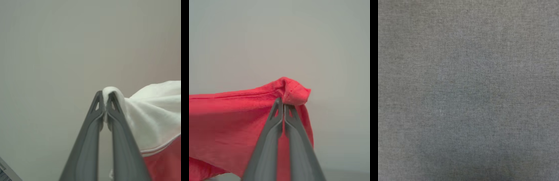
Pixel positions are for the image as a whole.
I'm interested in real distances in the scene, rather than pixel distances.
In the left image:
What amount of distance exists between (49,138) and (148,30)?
1.560ft

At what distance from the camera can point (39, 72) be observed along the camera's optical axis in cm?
36.3

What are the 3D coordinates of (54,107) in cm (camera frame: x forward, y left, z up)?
(40.0, 11.2, -5.4)

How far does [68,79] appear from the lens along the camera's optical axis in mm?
373

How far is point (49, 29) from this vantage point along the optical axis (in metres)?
0.33

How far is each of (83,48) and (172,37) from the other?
26.9cm

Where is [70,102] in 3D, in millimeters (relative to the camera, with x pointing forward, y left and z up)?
(402, 65, -39)

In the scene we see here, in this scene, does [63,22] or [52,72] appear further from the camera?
[52,72]

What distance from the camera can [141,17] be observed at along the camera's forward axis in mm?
324

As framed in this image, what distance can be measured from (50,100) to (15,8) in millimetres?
261

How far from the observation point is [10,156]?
48.3 cm

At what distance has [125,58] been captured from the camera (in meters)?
0.36

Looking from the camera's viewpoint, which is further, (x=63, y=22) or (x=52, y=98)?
(x=52, y=98)

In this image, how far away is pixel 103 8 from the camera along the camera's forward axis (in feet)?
1.05

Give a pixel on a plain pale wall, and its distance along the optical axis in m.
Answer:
(39, 50), 0.346 m

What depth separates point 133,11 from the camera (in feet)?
1.05

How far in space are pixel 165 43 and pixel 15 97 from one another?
48.0 cm
